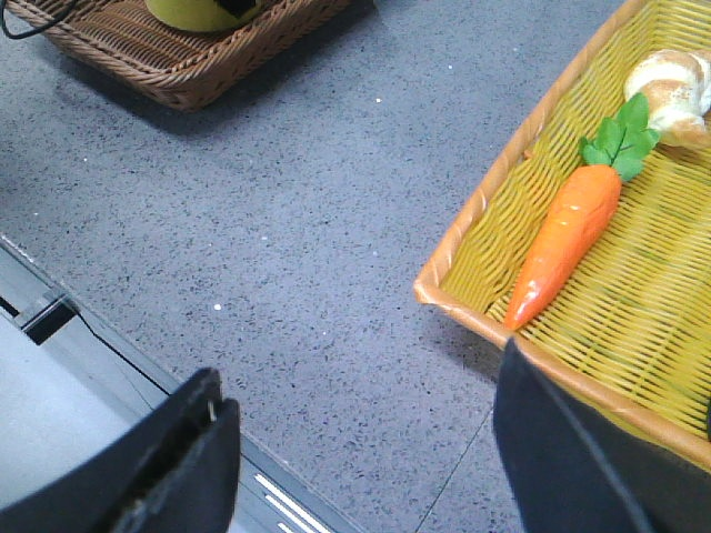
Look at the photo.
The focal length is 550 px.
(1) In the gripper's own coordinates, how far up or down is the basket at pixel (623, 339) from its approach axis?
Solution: down by 9.8 centimeters
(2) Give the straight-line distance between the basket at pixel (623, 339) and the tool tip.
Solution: about 27.9 centimeters
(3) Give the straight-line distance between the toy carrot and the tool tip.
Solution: about 29.1 centimeters
